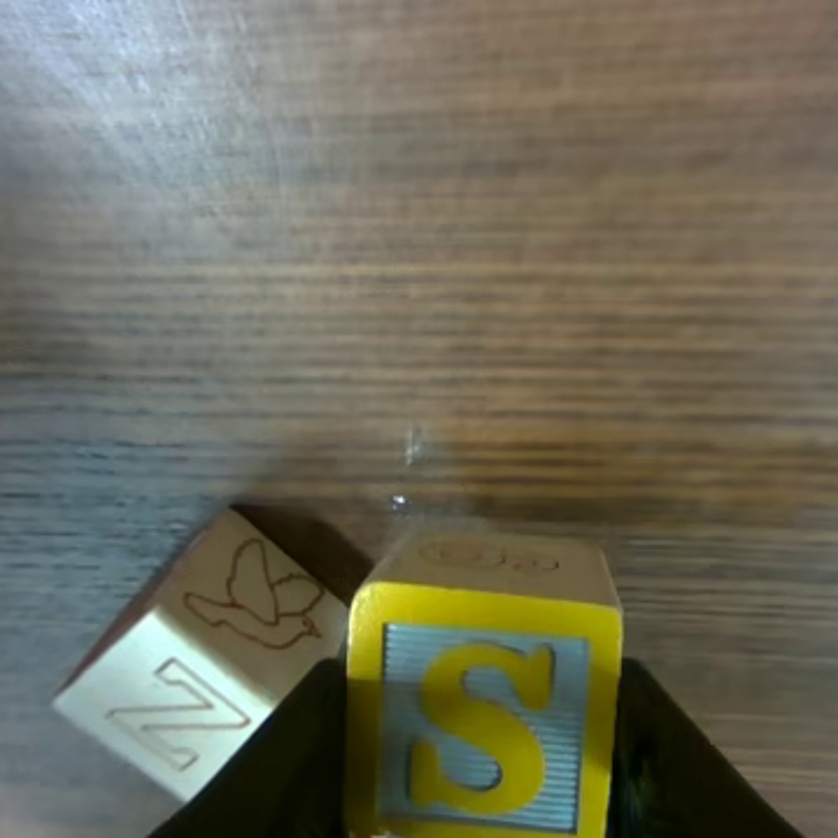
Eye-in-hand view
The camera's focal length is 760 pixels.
Q1. Estimate how much forward motion is left before the fingertips draw even with the cream cube at (215, 641). In inches, please.
A1. 0.6 inches

Q2. What two moves in the plane at right angles to the fingers would put the TCP in line with the yellow cube at (483, 648), in inches?
A2. right by 0.0 inches, up by 0.5 inches

Q3. Determine the left-right offset of the cream cube at (215, 641) from the fingertips.
(1) left by 1.5 inches
(2) right by 1.5 inches
A3. 1

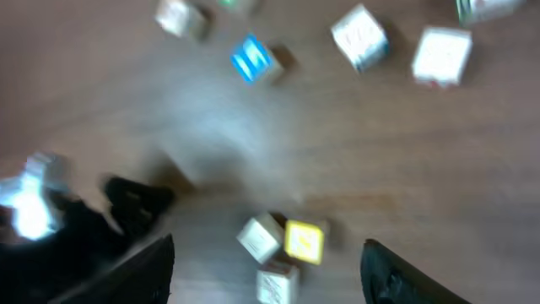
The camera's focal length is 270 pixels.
Q4. Estimate how much forward motion is left before the fingertips draw even with the blue-edged cube at (256, 63).
(1) 7.3 inches
(2) 19.8 inches
(3) 12.0 inches
A4. 1

Q5. What two moves in the plane at right angles to the fingers would put the TCP in line with the blue-edged cube at (256, 63)?
(1) left by 0.5 inches, up by 1.6 inches
(2) left by 0.5 inches, down by 1.6 inches
A5. 1

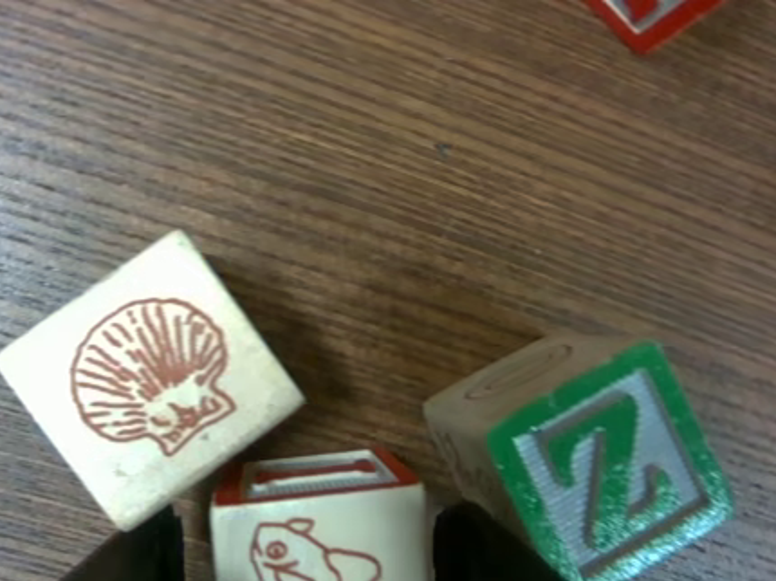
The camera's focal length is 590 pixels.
Q6. What two moves in the plane at right angles to the fingers would put the TCP in line with the cream cube at (150, 381)?
(1) right by 0.8 inches, up by 1.2 inches
(2) left by 0.8 inches, up by 1.2 inches
(3) left by 0.8 inches, down by 1.2 inches
(4) right by 0.8 inches, down by 1.2 inches
A6. 2

